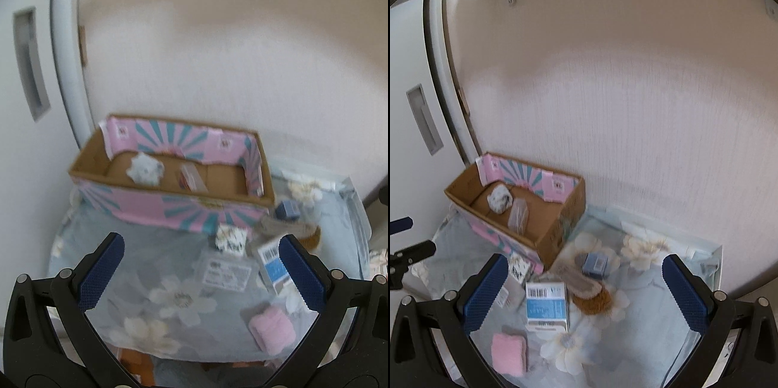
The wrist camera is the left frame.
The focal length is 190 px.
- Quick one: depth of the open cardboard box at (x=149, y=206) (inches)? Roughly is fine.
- Approximately 11 in.
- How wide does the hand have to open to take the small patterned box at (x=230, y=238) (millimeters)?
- 52 mm
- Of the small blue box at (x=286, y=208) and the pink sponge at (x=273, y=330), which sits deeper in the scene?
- I'd go with the small blue box.
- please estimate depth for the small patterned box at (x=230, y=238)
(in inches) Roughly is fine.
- Looks like 12 in.
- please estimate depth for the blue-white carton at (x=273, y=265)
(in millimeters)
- I'd estimate 280 mm.
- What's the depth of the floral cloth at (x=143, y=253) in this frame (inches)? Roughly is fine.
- Maybe 11 in.
